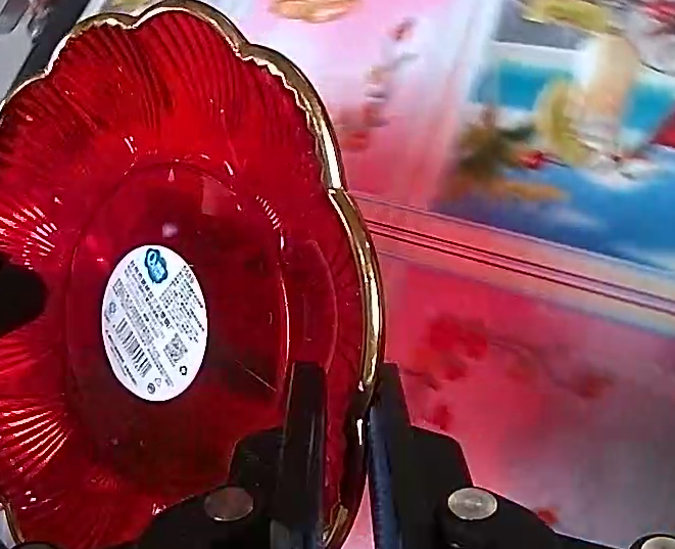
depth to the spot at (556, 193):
22.4cm
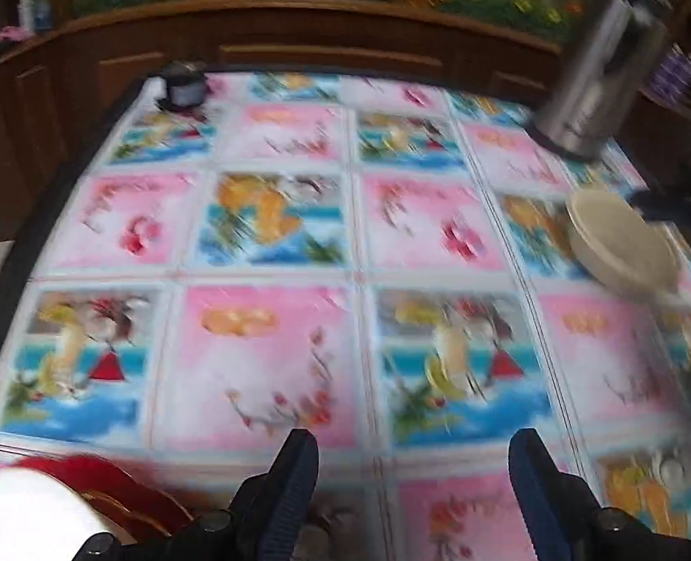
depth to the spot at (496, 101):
61.7cm
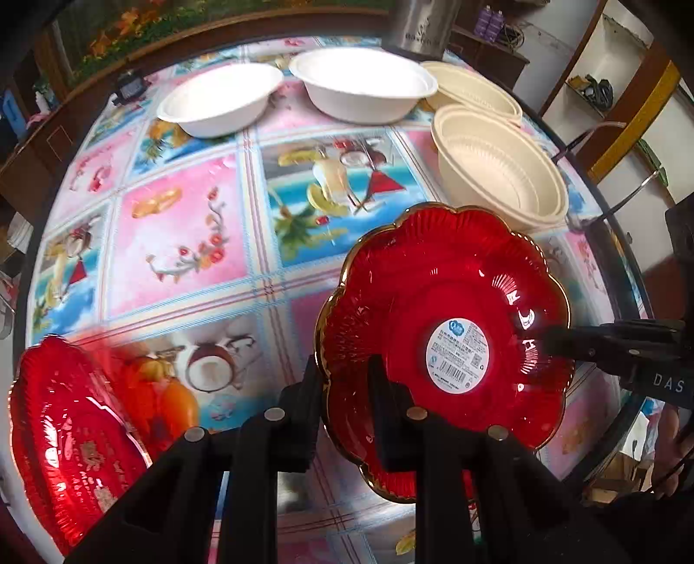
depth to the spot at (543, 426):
11.1cm
